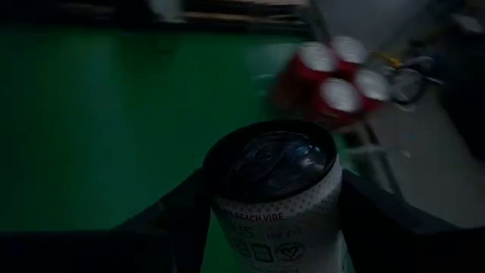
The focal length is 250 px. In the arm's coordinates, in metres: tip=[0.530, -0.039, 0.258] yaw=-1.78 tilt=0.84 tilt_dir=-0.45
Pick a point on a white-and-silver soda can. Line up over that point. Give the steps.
White-and-silver soda can: at (276, 201)
Going straight down, the gripper lands at: (268, 179)
Gap right in the picture ≈ -0.007 m (as if seen from straight overhead; perspective puts the point's pixel right of the landing spot)
Gap up in the picture ≈ -0.015 m
Picture right, in the arm's axes = (cos(yaw), sin(yaw)) = (cos(-1.78), sin(-1.78)) = (-0.208, -0.978)
Picture up, in the arm's axes = (-sin(yaw), cos(yaw)) = (0.978, -0.208)
Move = gap right × picture right + gap up × picture up = -0.007 × (-0.208, -0.978) + (-0.015) × (0.978, -0.208) = (-0.013, 0.010) m
Target = tip + move = (0.530, -0.039) + (-0.013, 0.010) = (0.517, -0.029) m
Length of the move = √((-0.013)² + 0.010²) = 0.016 m
Already lined up (within 0.02 m)? 0.016 < 0.02, so yes
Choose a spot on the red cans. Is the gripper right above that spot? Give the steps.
Red cans: at (334, 83)
Going straight down, the gripper lands at: (268, 179)
Gap right in the picture ≈ 0.158 m
Gap up in the picture ≈ 0.189 m
Picture right, in the arm's axes = (cos(yaw), sin(yaw)) = (cos(-1.78), sin(-1.78)) = (-0.208, -0.978)
Picture up, in the arm's axes = (-sin(yaw), cos(yaw)) = (0.978, -0.208)
Move = gap right × picture right + gap up × picture up = 0.158 × (-0.208, -0.978) + 0.189 × (0.978, -0.208) = (0.152, -0.194) m
Target = tip + move = (0.530, -0.039) + (0.152, -0.194) = (0.682, -0.233) m
Length of the move = √(0.152² + (-0.194)²) = 0.246 m
Lined up (within 0.02 m)? 0.246 ≥ 0.02, so no
